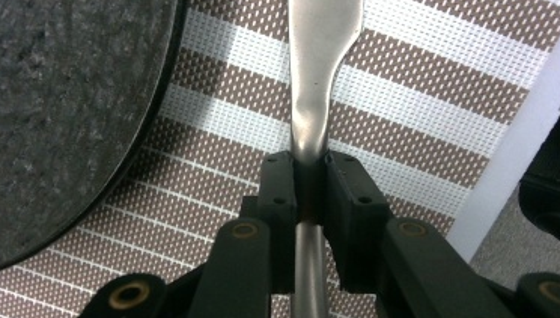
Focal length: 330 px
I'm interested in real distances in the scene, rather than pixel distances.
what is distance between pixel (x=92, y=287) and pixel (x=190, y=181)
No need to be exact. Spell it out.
seven centimetres
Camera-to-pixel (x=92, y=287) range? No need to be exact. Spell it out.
fourteen centimetres
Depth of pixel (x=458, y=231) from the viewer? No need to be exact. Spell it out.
twelve centimetres
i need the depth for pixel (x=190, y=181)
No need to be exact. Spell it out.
twelve centimetres
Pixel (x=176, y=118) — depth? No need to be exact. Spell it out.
eleven centimetres
